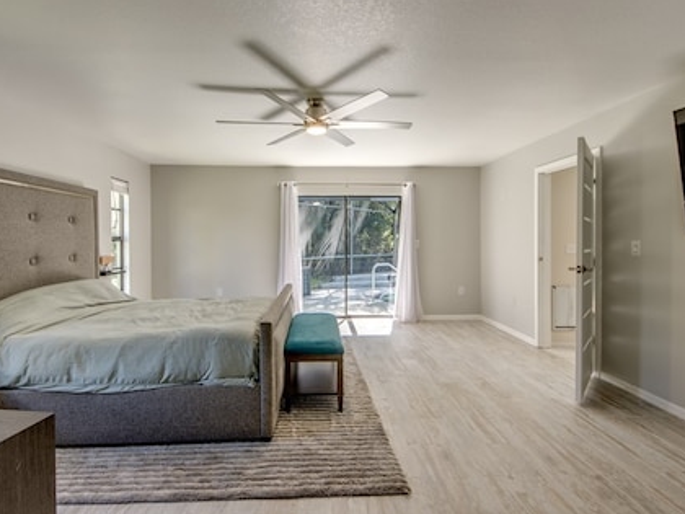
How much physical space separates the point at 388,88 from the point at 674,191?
207 centimetres

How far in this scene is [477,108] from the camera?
320 cm

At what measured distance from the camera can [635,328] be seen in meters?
3.16

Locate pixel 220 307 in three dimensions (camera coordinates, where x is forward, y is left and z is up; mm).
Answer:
(3242, 1002, -401)

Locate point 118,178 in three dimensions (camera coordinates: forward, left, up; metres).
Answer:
(4.50, 2.62, 0.92)

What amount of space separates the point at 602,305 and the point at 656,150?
1308 millimetres

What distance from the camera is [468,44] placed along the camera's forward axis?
2.10 metres

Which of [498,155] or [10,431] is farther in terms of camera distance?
[498,155]

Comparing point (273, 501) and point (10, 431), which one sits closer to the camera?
point (10, 431)

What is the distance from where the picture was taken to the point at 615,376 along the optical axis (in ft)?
11.2

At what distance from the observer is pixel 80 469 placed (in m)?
2.14

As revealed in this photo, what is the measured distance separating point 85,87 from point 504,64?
2.74 meters

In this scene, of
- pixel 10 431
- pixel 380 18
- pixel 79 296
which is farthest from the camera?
pixel 79 296

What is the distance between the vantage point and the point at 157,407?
2.34 m

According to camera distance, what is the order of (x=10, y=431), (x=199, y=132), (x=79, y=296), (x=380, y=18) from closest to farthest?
(x=10, y=431), (x=380, y=18), (x=79, y=296), (x=199, y=132)

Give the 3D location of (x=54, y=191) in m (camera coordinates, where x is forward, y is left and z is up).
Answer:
(3.12, 2.34, 0.54)

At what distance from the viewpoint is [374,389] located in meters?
3.32

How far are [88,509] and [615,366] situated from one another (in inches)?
147

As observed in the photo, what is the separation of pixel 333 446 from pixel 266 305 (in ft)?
4.34

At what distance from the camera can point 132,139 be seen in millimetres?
4023

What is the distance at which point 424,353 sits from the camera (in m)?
4.35

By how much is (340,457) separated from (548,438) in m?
1.31
